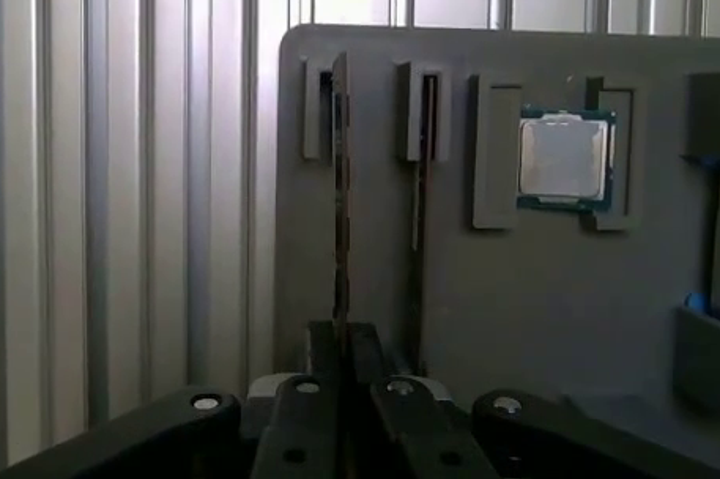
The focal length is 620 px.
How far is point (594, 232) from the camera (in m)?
0.242
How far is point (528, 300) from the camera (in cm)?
24.2
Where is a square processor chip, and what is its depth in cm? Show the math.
Position in the image: (566, 145)
Edge pixels: (562, 208), (567, 110)
Apparent size = sqrt((567 - 562)^2 + (208 - 110)^2) = 98 px
Actual size: about 3.7 cm
Depth = focal length * actual size / apparent size = 620 * 3.7 / 98 = 23.4 cm
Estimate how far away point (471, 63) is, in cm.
23.5
